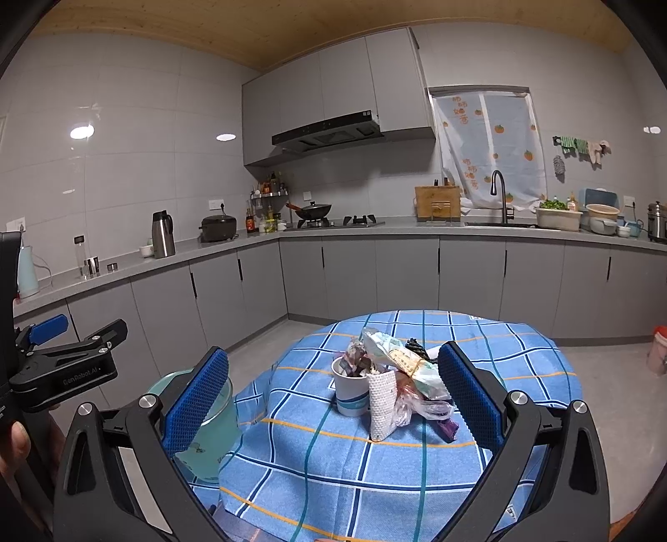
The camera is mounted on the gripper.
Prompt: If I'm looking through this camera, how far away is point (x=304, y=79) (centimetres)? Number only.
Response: 183.0

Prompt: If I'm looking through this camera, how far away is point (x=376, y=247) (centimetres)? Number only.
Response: 170.4

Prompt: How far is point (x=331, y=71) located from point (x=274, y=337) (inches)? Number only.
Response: 89.8

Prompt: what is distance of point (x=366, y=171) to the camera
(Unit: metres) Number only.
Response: 2.166

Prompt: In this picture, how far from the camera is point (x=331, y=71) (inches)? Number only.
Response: 67.0

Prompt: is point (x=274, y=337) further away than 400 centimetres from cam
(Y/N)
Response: N.

